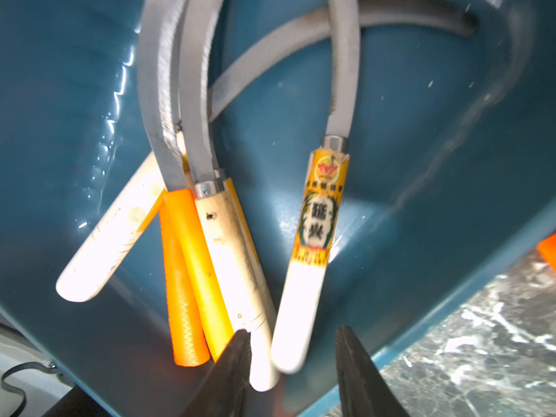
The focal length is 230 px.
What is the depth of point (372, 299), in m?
0.128
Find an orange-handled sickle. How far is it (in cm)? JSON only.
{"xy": [179, 200], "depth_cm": 13.9}
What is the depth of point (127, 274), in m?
0.224
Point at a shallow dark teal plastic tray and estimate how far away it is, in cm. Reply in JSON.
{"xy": [487, 141], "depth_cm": 11.7}
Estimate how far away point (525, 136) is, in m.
0.100
